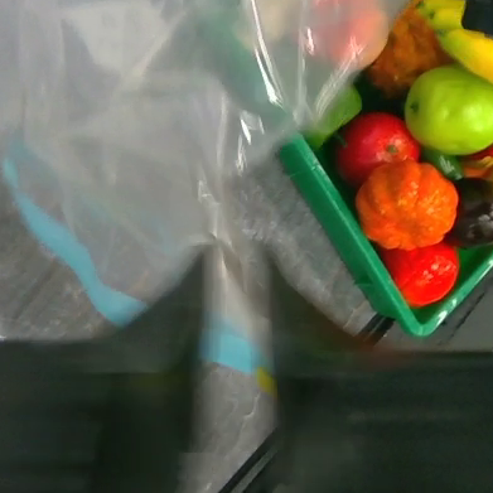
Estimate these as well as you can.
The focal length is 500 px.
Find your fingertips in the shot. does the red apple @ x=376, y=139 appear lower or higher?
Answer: Higher.
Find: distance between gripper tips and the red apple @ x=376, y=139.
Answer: 32.4 cm.
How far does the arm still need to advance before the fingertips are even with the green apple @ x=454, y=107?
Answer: 22.2 cm.
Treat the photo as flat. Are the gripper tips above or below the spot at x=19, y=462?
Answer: Above.
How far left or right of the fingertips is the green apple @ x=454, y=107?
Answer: Right 17.4 cm.
